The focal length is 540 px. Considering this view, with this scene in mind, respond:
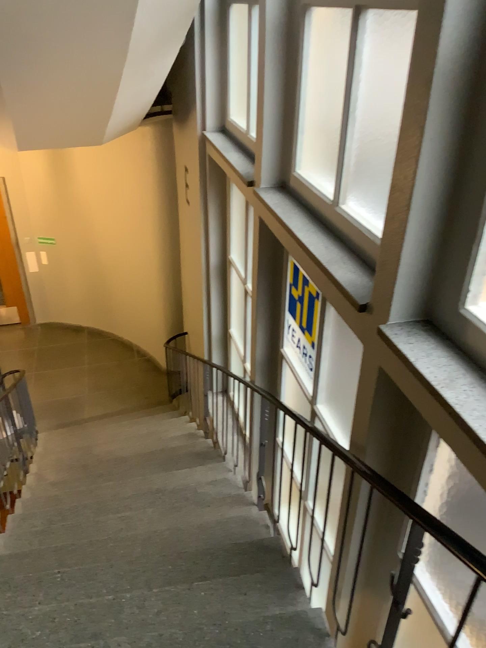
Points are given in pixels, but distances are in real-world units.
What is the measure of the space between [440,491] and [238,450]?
7.55ft

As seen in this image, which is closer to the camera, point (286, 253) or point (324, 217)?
point (324, 217)

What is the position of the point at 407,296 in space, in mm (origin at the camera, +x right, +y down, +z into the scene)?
(569, -71, 1846)

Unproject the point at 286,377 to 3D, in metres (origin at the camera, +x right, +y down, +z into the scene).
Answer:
(0.32, 0.43, 3.85)

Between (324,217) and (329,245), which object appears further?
(324,217)

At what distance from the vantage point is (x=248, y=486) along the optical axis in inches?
150

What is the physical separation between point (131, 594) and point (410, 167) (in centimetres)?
222

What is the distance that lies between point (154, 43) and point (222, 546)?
2959 mm

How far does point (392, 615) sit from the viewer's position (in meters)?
1.57

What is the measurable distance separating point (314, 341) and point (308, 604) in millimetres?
1430

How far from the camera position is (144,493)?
381cm

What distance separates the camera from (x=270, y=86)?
2.99m

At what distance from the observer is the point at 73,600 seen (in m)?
2.53

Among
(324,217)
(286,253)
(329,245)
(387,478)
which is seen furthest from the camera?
(286,253)

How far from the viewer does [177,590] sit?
8.27 feet

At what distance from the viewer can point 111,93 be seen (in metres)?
3.81

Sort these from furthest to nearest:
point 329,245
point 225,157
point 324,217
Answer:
point 225,157 > point 324,217 > point 329,245

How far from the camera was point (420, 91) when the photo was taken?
156 cm

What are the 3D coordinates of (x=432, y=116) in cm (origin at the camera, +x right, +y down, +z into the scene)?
(56, -58, 157)

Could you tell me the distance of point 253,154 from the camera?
148 inches

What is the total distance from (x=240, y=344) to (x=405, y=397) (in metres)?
2.20

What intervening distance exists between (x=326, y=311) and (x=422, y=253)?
1.18 metres

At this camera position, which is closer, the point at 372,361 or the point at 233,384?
the point at 372,361
